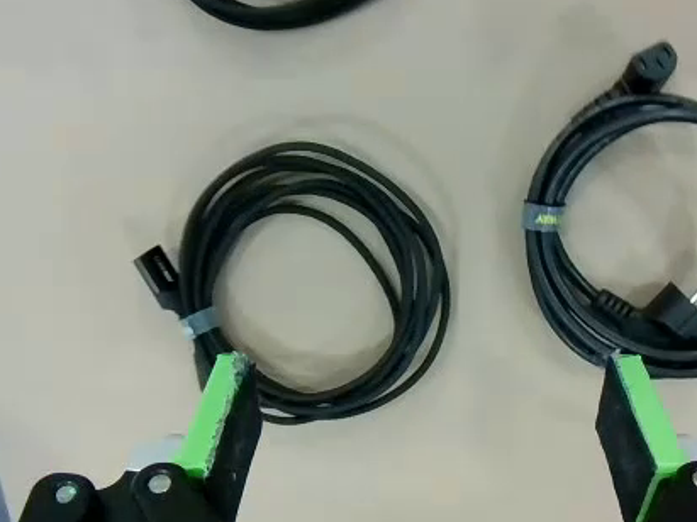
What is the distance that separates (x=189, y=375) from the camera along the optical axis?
0.332 m

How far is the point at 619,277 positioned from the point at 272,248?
181 millimetres

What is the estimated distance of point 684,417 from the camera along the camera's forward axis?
0.306 meters

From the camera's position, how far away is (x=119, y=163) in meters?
0.316

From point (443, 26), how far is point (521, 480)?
24.9 cm

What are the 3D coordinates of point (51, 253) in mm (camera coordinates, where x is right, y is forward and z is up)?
(-173, 330, 2)

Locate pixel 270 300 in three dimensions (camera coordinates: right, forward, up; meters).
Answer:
(-0.041, 0.319, -0.021)

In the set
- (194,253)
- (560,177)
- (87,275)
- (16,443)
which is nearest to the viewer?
(560,177)

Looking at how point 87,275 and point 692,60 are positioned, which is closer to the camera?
point 692,60

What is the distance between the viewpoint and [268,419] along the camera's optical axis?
0.313 m

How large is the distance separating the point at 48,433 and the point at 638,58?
39.5cm

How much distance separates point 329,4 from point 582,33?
12.7 cm

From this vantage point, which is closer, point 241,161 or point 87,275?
point 241,161

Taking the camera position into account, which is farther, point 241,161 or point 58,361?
point 58,361

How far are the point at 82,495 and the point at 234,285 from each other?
0.755ft

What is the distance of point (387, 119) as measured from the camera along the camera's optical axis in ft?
0.972

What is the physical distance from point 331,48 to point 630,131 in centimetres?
15.1

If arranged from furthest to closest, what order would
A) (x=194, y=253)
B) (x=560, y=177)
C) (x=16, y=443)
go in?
(x=16, y=443)
(x=194, y=253)
(x=560, y=177)

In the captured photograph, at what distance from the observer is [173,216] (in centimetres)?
31.7

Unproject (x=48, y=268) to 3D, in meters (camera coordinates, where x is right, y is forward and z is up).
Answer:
(-0.177, 0.332, -0.007)

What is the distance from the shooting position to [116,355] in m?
0.336

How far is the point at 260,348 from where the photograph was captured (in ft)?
1.065

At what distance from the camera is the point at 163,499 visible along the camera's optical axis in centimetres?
9.3
